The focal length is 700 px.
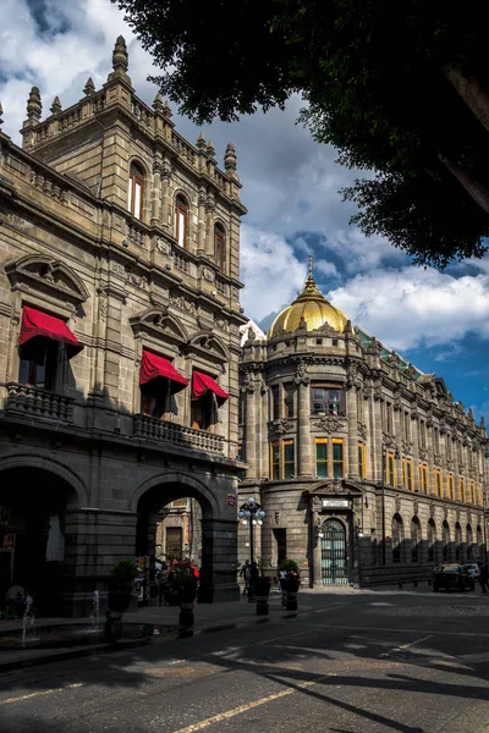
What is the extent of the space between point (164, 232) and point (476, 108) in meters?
17.8

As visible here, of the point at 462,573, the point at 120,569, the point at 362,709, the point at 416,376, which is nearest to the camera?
the point at 362,709

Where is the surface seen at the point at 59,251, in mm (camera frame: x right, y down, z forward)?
(-5759, -3592, 21672)

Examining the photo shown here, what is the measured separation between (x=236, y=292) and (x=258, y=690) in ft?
72.8

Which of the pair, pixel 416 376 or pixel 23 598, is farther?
pixel 416 376

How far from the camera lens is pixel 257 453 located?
148 feet

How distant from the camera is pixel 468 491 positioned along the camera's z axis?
67750 mm

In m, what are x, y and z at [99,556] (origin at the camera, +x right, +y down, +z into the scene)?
(-4.36, 5.72, 20.95)

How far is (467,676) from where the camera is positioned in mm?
11391

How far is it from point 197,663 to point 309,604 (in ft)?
50.0

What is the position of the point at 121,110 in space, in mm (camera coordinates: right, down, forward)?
(-4275, -8912, 24250)

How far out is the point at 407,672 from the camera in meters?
11.7

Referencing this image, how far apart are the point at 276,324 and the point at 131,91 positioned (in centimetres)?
2521

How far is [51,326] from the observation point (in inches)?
794

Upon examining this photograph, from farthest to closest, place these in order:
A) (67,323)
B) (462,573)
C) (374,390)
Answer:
(374,390), (462,573), (67,323)

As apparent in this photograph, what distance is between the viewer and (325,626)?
18.8 m

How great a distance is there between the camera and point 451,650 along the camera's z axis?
14.2 metres

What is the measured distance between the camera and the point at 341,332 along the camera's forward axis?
46.0 meters

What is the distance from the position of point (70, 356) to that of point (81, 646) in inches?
366

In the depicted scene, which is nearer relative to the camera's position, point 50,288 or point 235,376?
point 50,288

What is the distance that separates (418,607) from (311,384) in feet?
68.1

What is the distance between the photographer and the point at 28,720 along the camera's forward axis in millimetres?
8539
